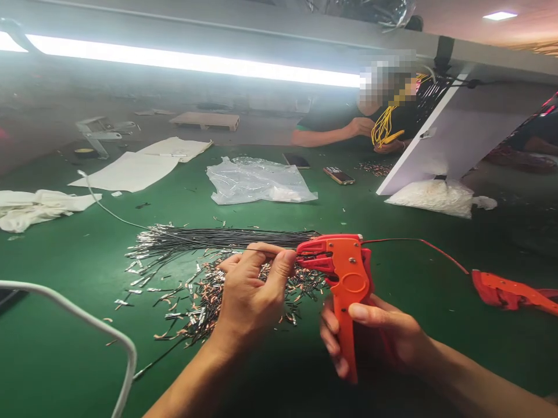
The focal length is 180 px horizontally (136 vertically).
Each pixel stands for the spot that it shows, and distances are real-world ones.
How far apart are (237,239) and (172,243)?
0.363 ft

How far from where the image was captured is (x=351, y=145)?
0.901 meters

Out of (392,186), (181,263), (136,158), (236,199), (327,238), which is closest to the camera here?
(327,238)

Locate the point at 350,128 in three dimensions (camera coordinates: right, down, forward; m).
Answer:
(0.275, -0.408, 0.679)

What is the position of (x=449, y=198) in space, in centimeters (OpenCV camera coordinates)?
(40.4, -3.2, 41.2)

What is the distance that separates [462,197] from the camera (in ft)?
1.361

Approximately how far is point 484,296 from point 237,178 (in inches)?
21.57

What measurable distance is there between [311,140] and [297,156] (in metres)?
0.128

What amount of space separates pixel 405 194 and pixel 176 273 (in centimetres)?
54.8

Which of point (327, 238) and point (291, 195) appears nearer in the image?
point (327, 238)

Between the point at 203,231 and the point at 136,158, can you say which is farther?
the point at 136,158

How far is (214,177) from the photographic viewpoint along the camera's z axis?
0.465 metres

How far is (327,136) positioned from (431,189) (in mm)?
490

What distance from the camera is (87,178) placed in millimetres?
487

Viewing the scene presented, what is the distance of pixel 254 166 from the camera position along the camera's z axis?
1.853ft

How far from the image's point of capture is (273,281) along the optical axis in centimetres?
16.7

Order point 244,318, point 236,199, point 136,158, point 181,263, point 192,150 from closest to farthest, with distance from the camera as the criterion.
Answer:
1. point 244,318
2. point 181,263
3. point 236,199
4. point 136,158
5. point 192,150

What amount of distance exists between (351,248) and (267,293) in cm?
9.8

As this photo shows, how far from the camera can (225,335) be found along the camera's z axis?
0.153 metres

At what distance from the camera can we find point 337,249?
185 mm

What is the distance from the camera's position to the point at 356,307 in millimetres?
162

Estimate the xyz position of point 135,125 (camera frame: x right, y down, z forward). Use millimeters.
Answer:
(-485, -378, 647)

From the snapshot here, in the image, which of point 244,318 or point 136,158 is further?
point 136,158
